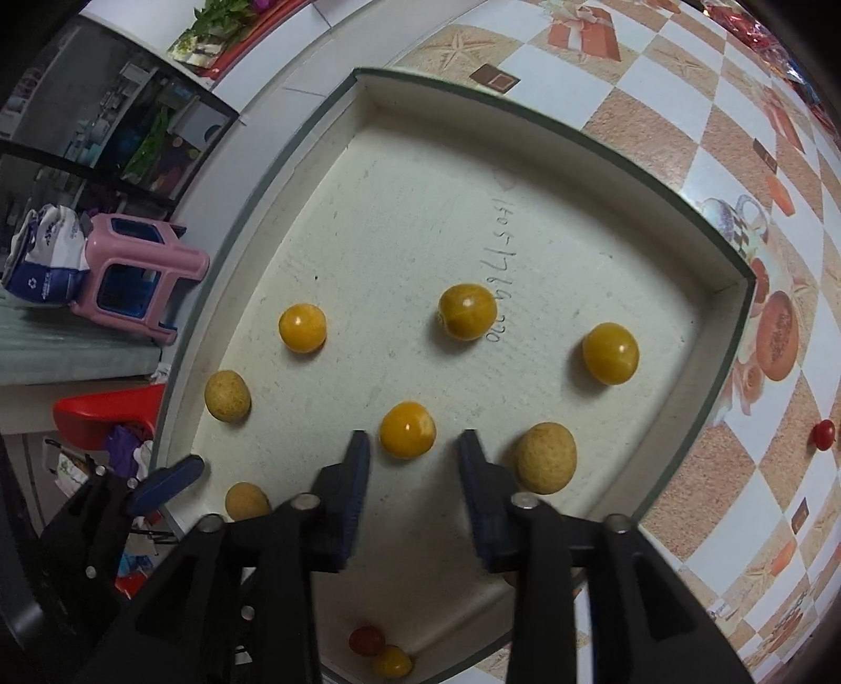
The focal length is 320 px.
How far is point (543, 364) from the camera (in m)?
0.12
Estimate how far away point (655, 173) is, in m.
0.11
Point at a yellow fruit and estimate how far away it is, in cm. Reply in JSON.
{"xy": [408, 429], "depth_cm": 12.1}
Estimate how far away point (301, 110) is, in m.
0.86
